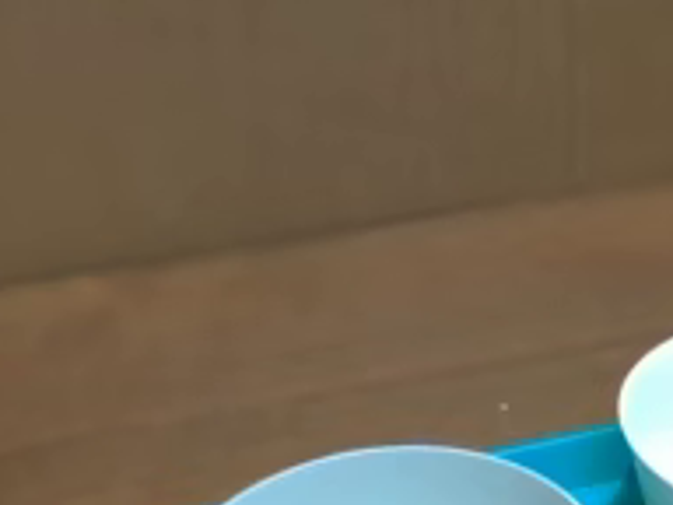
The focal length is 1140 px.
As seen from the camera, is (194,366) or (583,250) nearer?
(194,366)

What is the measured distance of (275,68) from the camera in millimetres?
594

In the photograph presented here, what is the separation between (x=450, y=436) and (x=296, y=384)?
3.20 inches

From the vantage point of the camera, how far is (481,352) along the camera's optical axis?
1.622 ft

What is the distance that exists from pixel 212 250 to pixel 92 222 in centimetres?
6.5

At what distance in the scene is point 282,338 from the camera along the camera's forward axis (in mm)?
527

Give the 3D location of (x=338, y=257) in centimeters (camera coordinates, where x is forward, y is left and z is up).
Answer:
(60.1, -0.1, -0.4)

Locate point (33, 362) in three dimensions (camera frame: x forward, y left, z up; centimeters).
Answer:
(53.6, 14.2, -5.3)

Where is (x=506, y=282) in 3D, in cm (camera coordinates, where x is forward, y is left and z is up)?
(55.1, -8.3, -1.5)

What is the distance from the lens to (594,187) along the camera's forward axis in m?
0.640

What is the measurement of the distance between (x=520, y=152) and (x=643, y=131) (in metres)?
0.069

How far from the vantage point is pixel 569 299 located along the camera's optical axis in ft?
1.735

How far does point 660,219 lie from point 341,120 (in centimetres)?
17.5

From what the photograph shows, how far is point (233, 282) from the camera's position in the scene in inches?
23.19

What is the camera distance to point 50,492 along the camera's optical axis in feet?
1.433

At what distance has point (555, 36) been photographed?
1.982ft

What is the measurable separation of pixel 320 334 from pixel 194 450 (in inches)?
3.85

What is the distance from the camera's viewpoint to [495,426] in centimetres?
44.1

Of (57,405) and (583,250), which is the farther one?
(583,250)

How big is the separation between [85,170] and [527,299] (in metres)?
0.239
